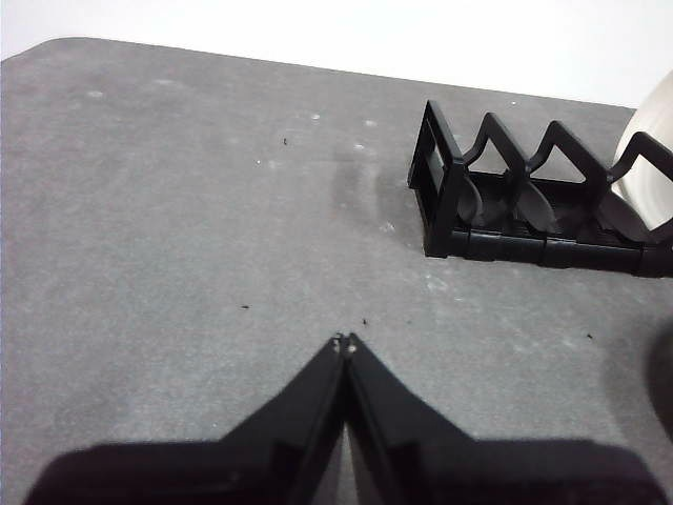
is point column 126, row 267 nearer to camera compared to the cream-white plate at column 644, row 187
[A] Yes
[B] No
A
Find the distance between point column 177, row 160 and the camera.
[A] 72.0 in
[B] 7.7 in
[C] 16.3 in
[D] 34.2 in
C
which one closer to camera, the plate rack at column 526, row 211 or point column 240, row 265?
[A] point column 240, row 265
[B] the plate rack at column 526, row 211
A
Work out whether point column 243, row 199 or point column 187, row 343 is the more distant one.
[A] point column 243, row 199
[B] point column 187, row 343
A
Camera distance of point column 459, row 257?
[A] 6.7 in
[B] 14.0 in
B
